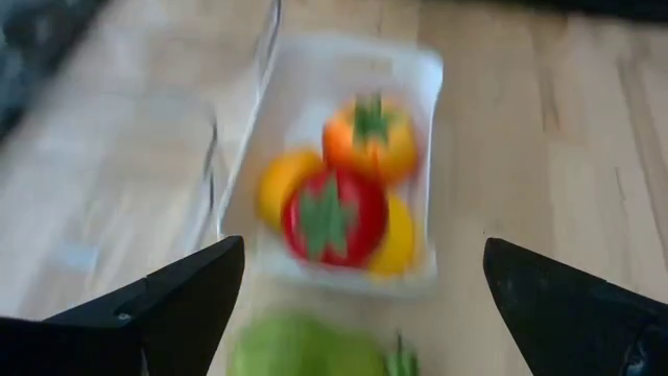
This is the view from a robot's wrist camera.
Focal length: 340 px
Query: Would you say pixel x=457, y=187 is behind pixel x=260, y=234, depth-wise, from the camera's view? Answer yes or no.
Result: yes
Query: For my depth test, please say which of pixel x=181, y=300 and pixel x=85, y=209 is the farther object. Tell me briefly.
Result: Looks like pixel x=85, y=209.
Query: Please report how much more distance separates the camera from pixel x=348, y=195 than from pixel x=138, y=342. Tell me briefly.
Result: It's 13.6 cm deeper.
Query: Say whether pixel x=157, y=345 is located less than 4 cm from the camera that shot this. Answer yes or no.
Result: no
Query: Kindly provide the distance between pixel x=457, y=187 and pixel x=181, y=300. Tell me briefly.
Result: I'd say 28.6 cm.
